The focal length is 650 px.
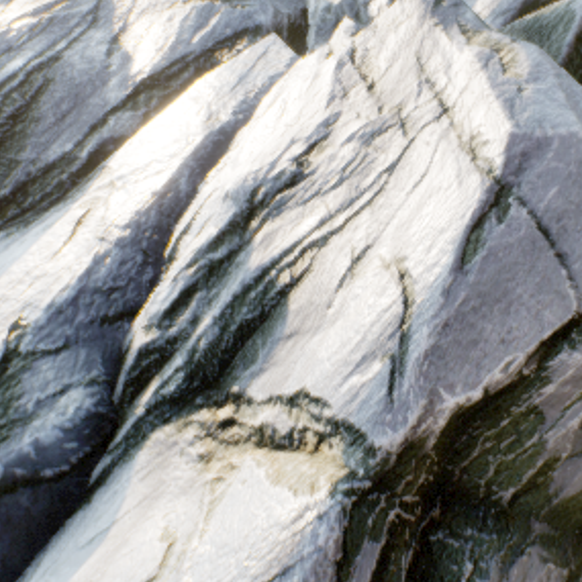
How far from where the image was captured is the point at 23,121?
38.6ft

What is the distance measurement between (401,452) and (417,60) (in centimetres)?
314

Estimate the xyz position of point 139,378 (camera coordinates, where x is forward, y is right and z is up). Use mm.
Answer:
(6157, -1245, -705)

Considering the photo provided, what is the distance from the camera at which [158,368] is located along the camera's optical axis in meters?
6.07

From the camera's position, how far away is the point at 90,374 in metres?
6.45

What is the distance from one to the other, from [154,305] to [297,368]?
214 cm

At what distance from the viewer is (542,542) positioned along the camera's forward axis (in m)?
3.92

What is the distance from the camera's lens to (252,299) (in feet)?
17.2

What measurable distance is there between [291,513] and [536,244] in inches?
75.2

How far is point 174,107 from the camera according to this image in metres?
9.62

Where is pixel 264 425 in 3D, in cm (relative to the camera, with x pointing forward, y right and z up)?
(462, -13, -86)

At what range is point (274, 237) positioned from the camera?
5270mm

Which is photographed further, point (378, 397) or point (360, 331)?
point (360, 331)

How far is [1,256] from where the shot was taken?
9176 mm

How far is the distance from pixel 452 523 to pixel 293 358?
1.46m

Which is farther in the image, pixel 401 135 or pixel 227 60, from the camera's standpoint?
pixel 227 60

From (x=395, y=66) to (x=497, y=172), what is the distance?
6.84 feet

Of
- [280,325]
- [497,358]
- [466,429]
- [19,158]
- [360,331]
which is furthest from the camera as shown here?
[19,158]

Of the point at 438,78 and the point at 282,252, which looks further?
the point at 282,252

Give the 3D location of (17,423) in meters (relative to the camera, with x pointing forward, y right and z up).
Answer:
(6.35, -2.27, -1.07)

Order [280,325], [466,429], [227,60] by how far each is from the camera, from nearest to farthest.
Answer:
[466,429] → [280,325] → [227,60]

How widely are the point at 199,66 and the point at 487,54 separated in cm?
703

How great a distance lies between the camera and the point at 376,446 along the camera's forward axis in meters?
3.43
